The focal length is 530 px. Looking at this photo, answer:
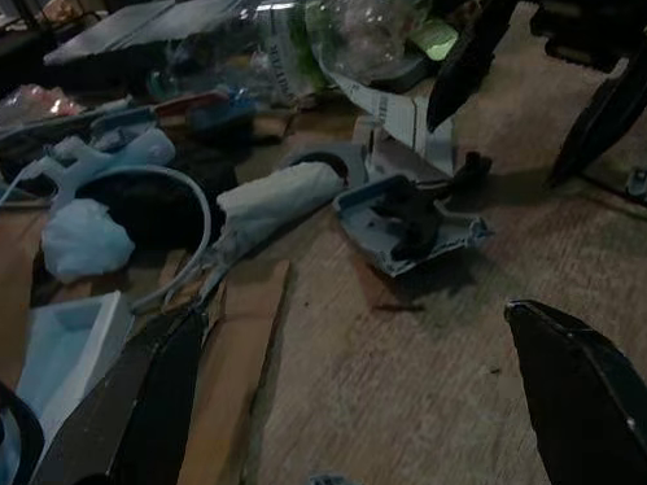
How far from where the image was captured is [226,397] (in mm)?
209

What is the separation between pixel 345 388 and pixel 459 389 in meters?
0.043

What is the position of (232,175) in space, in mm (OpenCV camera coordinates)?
(-56, -41, 329)

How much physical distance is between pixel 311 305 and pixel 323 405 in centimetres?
5.6

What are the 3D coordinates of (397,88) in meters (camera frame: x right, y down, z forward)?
(0.057, -0.118, 0.410)

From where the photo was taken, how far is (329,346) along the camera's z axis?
0.226m

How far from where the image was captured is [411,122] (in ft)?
1.084

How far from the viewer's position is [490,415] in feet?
0.606

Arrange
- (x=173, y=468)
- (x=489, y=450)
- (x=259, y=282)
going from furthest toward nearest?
(x=259, y=282), (x=489, y=450), (x=173, y=468)

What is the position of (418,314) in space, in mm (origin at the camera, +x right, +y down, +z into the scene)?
(41, 31, 229)

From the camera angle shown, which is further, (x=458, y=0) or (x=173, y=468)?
(x=458, y=0)

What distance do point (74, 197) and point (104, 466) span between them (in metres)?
0.290

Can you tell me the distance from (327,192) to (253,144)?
0.115 metres

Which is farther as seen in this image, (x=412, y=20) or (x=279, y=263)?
(x=412, y=20)

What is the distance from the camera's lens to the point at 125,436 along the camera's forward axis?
0.069 m

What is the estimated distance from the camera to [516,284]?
0.757 ft

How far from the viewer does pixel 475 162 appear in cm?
29.7

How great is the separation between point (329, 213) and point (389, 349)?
0.114 m

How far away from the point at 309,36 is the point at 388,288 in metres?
0.220

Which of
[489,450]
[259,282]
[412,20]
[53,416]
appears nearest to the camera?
[489,450]

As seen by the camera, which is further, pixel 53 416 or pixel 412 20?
pixel 412 20

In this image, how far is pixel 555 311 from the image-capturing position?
0.330 ft

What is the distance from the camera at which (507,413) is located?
0.184 m
